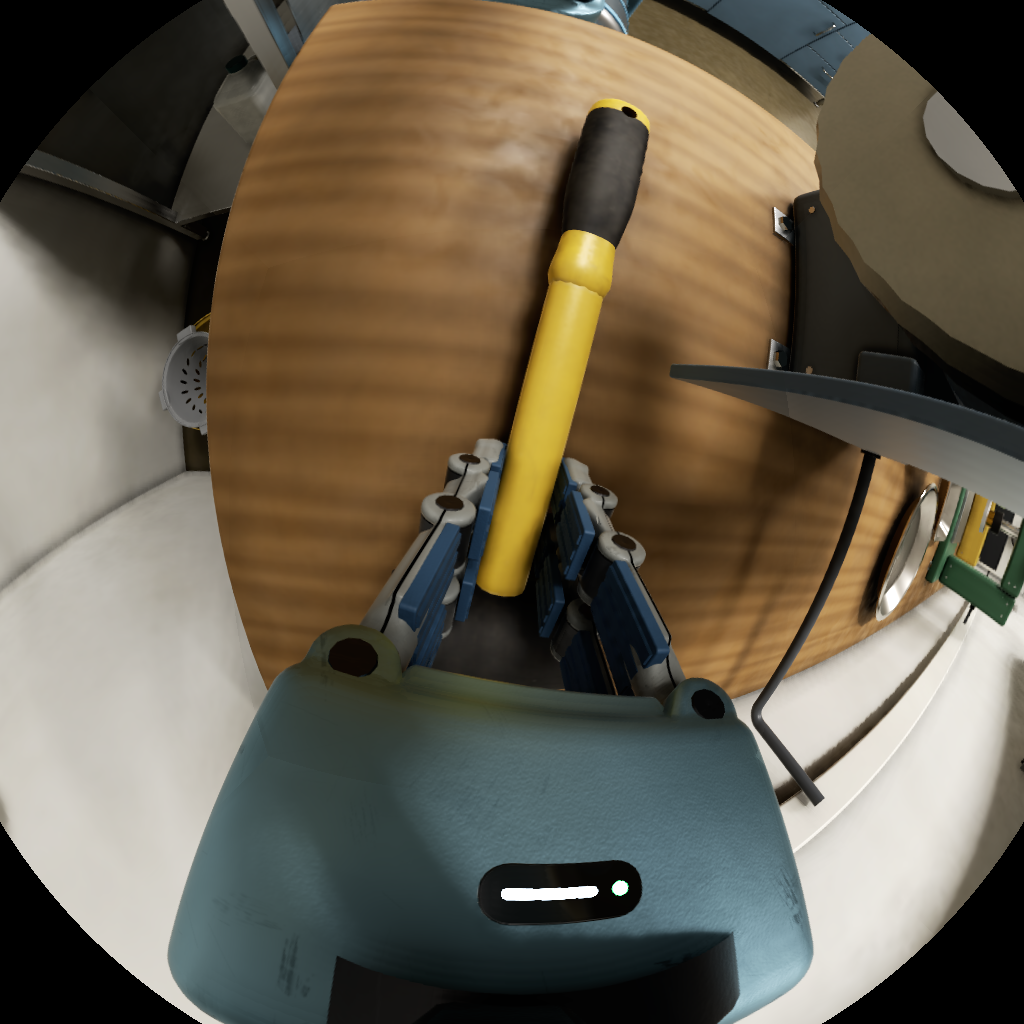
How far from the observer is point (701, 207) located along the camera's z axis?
143 mm

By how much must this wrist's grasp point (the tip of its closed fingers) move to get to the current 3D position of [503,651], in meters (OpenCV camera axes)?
(-0.007, 0.057, -0.003)

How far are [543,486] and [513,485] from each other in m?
0.01

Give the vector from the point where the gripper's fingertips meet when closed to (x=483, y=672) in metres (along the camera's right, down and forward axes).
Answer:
(-0.016, 0.067, -0.004)

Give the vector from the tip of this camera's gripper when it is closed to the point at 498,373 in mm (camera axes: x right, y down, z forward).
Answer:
(-10, -70, 17)

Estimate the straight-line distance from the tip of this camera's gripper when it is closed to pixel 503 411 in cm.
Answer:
5.8

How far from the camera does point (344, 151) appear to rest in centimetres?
10.4

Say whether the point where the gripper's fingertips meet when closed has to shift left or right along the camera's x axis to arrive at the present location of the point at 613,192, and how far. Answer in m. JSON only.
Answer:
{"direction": "right", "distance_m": 0.040}

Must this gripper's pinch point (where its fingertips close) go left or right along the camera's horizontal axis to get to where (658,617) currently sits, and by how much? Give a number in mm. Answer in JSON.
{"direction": "right", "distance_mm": 30}

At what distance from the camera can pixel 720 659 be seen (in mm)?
290

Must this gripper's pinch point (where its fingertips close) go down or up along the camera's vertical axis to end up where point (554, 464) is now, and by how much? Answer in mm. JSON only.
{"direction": "up", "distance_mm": 22}

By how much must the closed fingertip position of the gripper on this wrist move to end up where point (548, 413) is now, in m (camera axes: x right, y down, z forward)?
(0.011, -0.041, -0.012)

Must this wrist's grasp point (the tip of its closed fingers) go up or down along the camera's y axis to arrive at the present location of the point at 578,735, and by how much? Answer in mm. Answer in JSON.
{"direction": "down", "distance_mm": 29}

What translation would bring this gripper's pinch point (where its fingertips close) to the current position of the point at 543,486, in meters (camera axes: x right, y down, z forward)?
(0.010, -0.013, -0.003)

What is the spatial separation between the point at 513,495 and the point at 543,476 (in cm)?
1.4

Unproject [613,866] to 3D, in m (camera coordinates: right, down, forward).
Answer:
(0.012, 0.041, 0.026)

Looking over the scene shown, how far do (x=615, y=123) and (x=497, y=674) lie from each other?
264 mm

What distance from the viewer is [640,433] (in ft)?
0.62

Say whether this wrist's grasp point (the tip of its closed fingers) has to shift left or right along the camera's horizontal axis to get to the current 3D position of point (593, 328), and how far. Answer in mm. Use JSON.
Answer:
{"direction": "right", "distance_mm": 30}

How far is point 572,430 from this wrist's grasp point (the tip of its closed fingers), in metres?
0.06
